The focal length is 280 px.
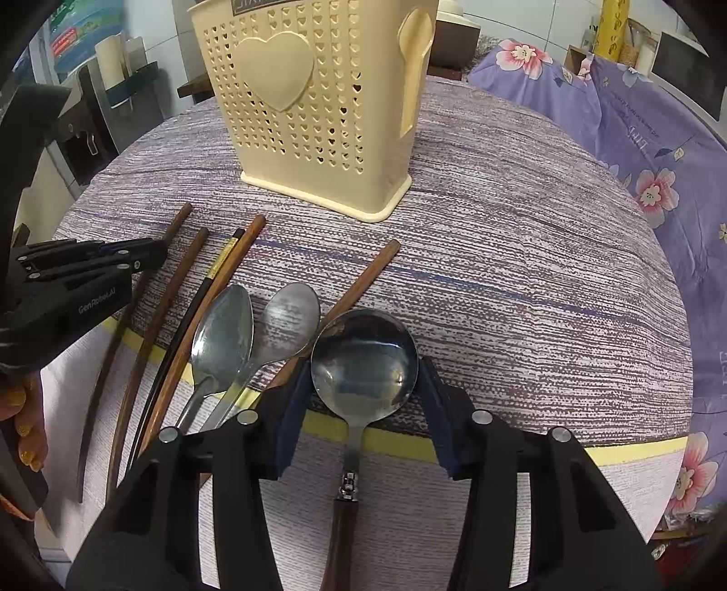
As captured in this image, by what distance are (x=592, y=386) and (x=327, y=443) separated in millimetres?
147

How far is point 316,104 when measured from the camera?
0.121 meters

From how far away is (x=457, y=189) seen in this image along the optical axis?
0.642ft

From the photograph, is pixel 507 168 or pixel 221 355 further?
pixel 507 168

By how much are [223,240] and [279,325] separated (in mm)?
80

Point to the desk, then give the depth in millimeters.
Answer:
[523,273], 156 millimeters

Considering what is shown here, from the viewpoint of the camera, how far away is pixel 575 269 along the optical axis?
0.521 feet

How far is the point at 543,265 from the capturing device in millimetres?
160

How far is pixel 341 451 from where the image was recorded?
4.24 inches

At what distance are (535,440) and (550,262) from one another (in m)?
0.140

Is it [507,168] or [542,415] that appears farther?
[507,168]

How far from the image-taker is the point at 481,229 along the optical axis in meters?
0.176

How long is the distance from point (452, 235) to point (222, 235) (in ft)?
0.509

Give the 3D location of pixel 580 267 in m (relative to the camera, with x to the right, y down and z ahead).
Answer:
(0.158, -0.019, 0.160)

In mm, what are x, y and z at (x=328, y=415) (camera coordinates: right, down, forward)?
(-16, 55, 116)

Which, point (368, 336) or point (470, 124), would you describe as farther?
point (470, 124)

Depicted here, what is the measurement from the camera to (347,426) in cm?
11.4

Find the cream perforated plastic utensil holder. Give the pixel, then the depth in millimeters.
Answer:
[325,109], 121 millimeters

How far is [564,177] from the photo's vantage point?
0.221 m
